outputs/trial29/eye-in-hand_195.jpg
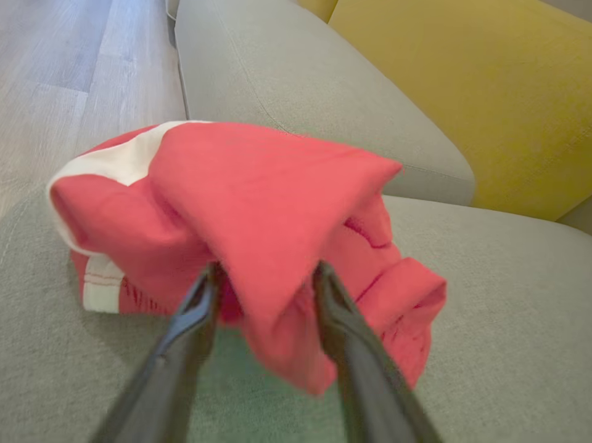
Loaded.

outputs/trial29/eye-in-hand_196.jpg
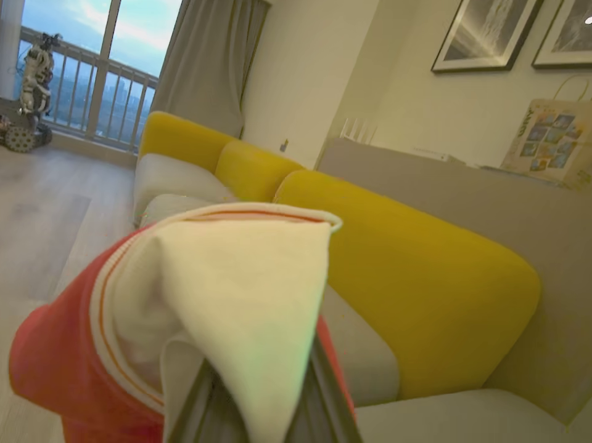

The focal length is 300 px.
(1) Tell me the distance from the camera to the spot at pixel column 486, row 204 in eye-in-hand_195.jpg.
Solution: Around 752 mm
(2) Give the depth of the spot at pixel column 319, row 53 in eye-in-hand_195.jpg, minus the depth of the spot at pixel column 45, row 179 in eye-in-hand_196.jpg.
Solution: -1161 mm
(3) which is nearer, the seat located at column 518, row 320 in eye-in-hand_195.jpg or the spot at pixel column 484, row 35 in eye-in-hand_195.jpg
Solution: The seat located at column 518, row 320 in eye-in-hand_195.jpg
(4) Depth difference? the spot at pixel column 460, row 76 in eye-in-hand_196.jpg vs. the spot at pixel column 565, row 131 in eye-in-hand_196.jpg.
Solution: Around 532 mm
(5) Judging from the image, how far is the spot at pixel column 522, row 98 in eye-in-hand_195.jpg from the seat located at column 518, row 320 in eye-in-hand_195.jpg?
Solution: Around 612 mm
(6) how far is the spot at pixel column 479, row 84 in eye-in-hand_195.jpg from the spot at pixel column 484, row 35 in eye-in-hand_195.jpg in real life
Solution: Around 128 mm
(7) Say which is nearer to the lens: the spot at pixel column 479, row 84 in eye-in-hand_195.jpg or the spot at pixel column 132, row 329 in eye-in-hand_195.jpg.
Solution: The spot at pixel column 132, row 329 in eye-in-hand_195.jpg
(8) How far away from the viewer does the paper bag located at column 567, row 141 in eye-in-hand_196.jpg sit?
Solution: Around 1079 mm
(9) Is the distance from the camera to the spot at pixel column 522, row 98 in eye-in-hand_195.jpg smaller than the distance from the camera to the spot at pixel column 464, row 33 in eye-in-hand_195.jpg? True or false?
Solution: True
